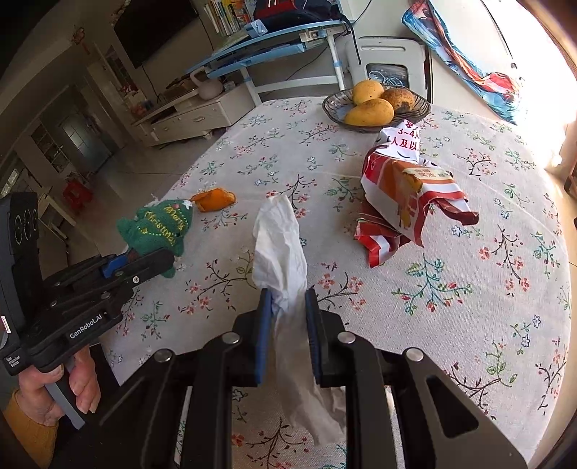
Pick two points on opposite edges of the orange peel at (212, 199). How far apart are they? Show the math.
Physical size ≈ 2.4 cm
Edge pixels: (209, 189), (217, 211)
Size in pixels = √((217 - 209)² + (211 - 189)²) = 23 px
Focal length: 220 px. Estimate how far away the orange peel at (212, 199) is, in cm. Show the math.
Depth = focal length · physical size / size in pixels = 220 · 2.4 / 23 = 23.0 cm
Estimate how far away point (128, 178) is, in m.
1.846
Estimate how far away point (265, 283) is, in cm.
11.6
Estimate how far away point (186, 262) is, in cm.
19.8
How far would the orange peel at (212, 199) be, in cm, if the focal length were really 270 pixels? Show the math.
Depth = focal length · physical size / size in pixels = 270 · 2.4 / 23 = 28.2 cm
